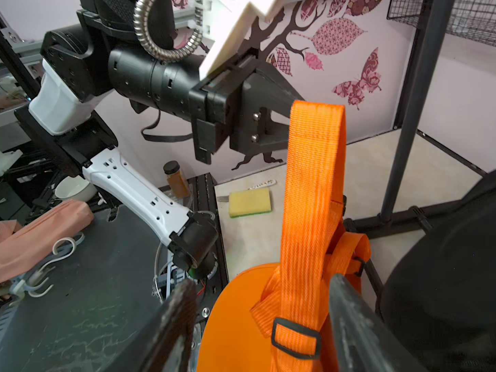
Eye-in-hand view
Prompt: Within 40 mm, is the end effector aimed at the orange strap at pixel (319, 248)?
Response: No

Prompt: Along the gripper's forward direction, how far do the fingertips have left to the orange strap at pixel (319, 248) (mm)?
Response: Approx. 71 mm.

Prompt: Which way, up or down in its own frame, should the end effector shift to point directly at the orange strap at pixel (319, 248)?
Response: Down.

